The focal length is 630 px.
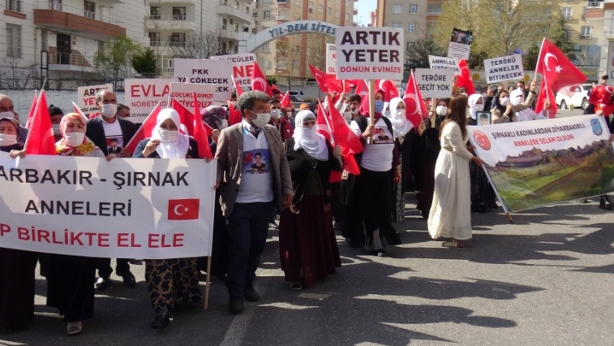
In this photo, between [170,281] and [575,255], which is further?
[575,255]

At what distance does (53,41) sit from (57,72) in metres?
2.27

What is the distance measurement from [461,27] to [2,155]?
4551 centimetres

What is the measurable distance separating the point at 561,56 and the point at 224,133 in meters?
7.48

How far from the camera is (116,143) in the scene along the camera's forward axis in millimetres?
6852

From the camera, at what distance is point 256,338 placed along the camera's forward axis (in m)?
5.09

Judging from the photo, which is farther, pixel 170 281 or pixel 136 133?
pixel 136 133

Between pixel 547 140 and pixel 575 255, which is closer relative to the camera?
pixel 575 255

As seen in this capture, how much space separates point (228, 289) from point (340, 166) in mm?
1844

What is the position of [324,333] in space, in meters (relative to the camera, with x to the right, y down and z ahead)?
(0.15, 1.31, 5.20)

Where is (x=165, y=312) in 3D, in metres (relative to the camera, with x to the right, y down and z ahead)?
(-1.18, 1.16, 5.23)

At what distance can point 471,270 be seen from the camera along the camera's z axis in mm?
7001

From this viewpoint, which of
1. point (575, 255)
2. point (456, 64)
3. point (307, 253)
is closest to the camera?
point (307, 253)

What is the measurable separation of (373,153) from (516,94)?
4.24 m

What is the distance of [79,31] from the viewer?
4224cm

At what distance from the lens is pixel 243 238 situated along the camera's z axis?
5.78 meters

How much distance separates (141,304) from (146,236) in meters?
0.95

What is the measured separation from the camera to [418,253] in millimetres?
7718

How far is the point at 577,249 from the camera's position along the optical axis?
25.9 ft

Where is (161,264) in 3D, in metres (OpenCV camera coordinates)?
(-1.23, 0.77, 5.29)

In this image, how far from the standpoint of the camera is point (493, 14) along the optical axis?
4574 cm

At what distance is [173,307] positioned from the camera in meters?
5.57

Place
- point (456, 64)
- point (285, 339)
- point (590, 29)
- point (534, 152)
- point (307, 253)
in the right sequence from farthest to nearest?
point (590, 29) > point (456, 64) > point (534, 152) > point (307, 253) > point (285, 339)
